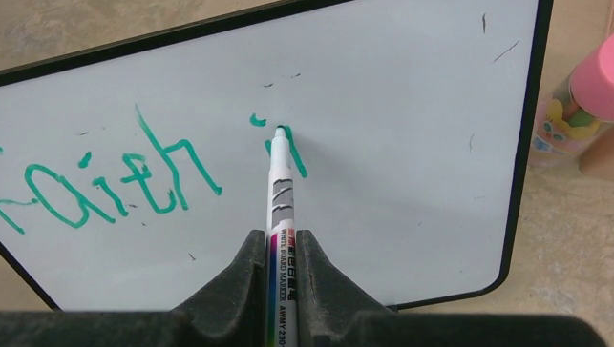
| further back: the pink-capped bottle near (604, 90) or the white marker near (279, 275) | The pink-capped bottle. |
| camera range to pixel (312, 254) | 11.6 cm. |
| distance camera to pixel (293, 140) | 20.1 cm. |
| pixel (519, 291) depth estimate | 30.7 cm. |
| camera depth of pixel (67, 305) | 25.7 cm. |
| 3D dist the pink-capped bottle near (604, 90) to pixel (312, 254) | 20.0 cm. |
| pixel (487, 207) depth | 23.6 cm. |
